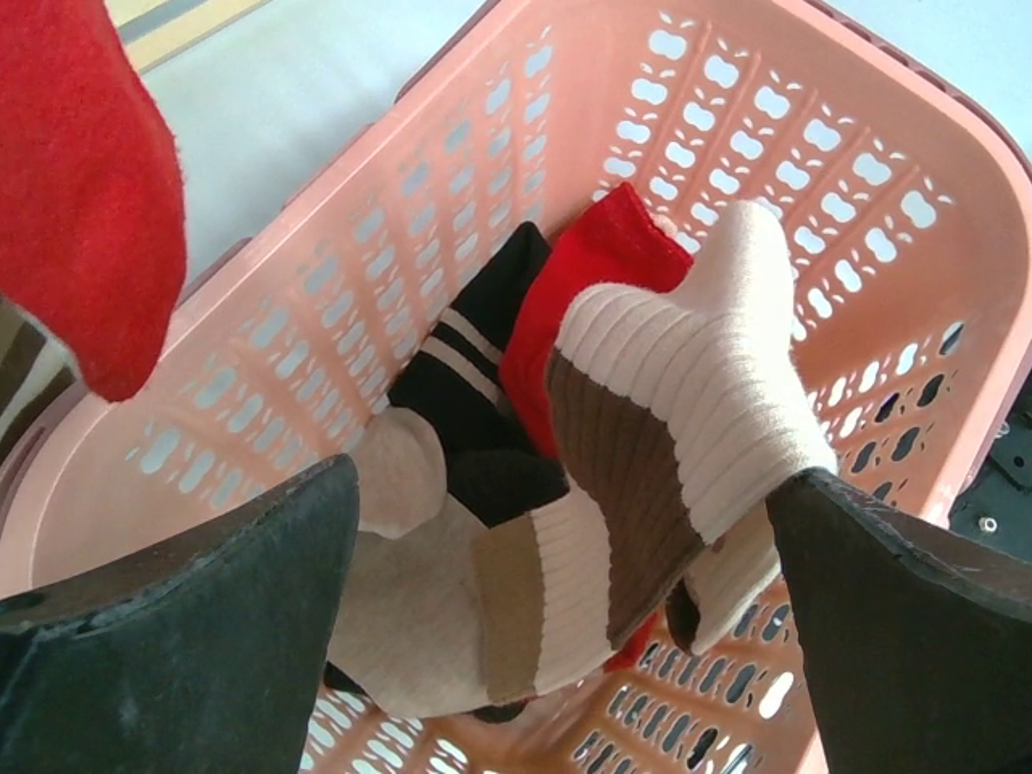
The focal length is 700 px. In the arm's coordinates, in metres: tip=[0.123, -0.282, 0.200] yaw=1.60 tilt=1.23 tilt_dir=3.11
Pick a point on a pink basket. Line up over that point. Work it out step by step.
Pink basket: at (715, 100)
Going straight down, the gripper lands at: (500, 562)
Gap right in the picture ≈ 0.069 m
Gap up in the picture ≈ 0.161 m
Picture right, in the arm's axes = (cos(yaw), sin(yaw)) = (cos(1.60), sin(1.60)) = (-0.029, 1.000)
Picture up, in the arm's axes = (-sin(yaw), cos(yaw)) = (-1.000, -0.029)
Move = gap right · picture right + gap up · picture up = 0.069 · (-0.029, 1.000) + 0.161 · (-1.000, -0.029) = (-0.163, 0.064) m
Goal = tip + move = (0.123, -0.282) + (-0.163, 0.064) = (-0.040, -0.218) m
Length of the move = √((-0.163)² + 0.064²) = 0.175 m
Lined up already (within 0.02 m)? 0.175 ≥ 0.02, so no
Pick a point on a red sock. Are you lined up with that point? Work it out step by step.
Red sock: at (615, 249)
Going straight down, the gripper lands at: (500, 562)
Gap right in the picture ≈ 0.047 m
Gap up in the picture ≈ 0.141 m
Picture right, in the arm's axes = (cos(yaw), sin(yaw)) = (cos(1.60), sin(1.60)) = (-0.029, 1.000)
Picture up, in the arm's axes = (-sin(yaw), cos(yaw)) = (-1.000, -0.029)
Move = gap right · picture right + gap up · picture up = 0.047 · (-0.029, 1.000) + 0.141 · (-1.000, -0.029) = (-0.142, 0.043) m
Goal = tip + move = (0.123, -0.282) + (-0.142, 0.043) = (-0.019, -0.239) m
Length of the move = √((-0.142)² + 0.043²) = 0.148 m
Lined up (within 0.02 m)? 0.148 ≥ 0.02, so no
